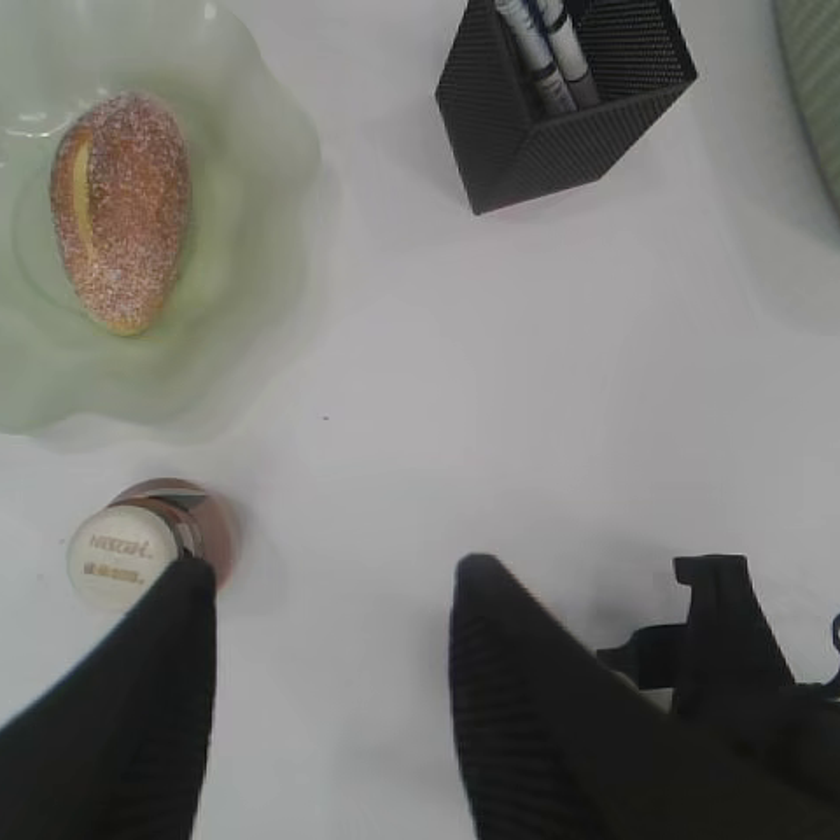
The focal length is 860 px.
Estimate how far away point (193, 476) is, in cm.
43.1
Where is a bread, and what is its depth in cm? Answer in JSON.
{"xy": [119, 191], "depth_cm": 38.0}
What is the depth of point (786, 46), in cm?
46.3
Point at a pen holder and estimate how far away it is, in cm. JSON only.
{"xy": [517, 153], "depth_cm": 37.4}
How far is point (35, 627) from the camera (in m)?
0.418
